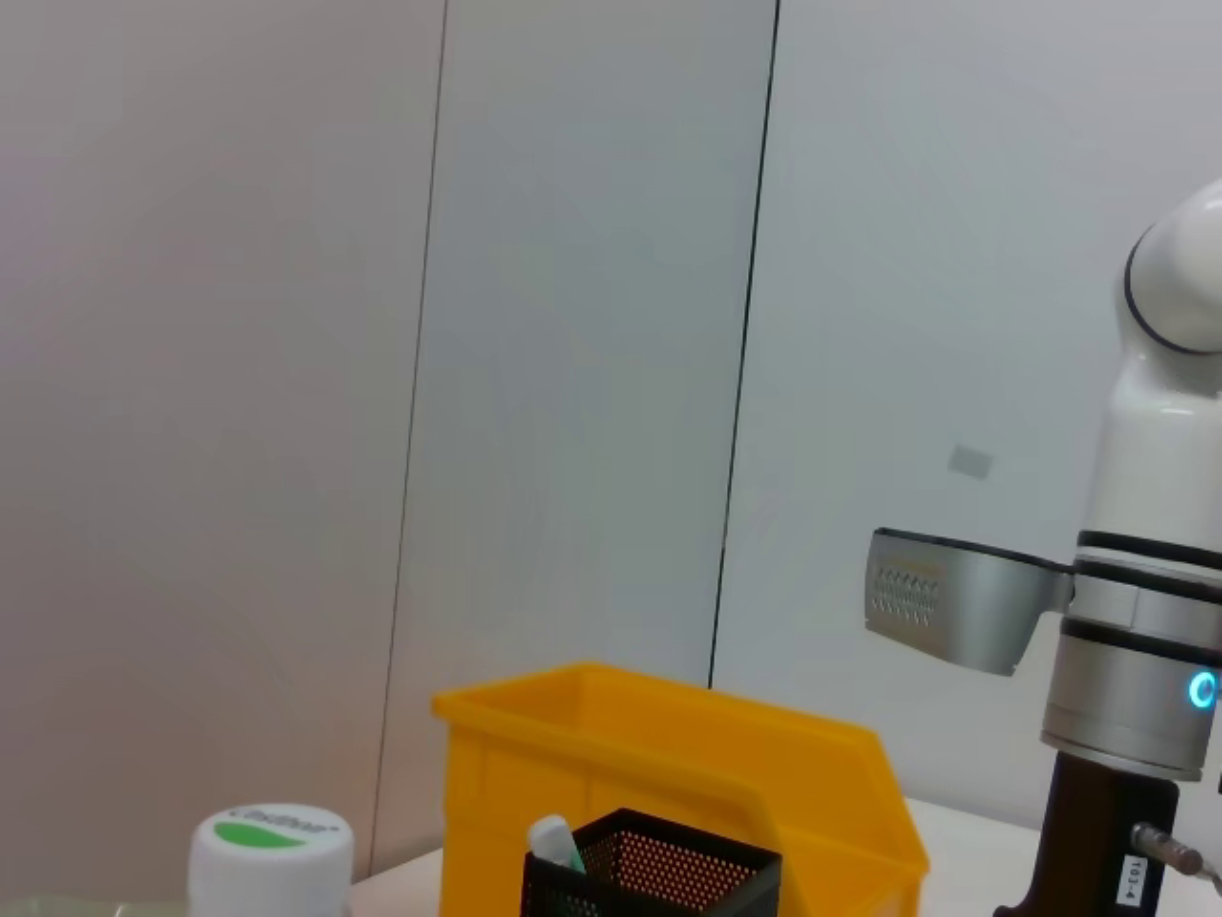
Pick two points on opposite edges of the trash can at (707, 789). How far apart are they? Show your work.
Physical span: about 22.7 cm
Opposite edges: (445, 789), (900, 789)
Span in pixels = 900 - 445 = 455 px
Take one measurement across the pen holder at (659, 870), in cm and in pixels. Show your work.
Physical span: about 9.7 cm
Opposite edges: (524, 862), (779, 862)
Span in pixels = 779 - 524 = 255 px
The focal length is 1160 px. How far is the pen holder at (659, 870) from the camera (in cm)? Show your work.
Depth = focal length * physical span / span in pixels = 1160 * 9.7 / 255 = 44.1 cm
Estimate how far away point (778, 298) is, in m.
0.969
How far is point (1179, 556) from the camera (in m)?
0.434
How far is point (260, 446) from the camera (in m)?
0.565
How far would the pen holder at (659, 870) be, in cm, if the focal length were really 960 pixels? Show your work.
Depth = focal length * physical span / span in pixels = 960 * 9.7 / 255 = 36.5 cm
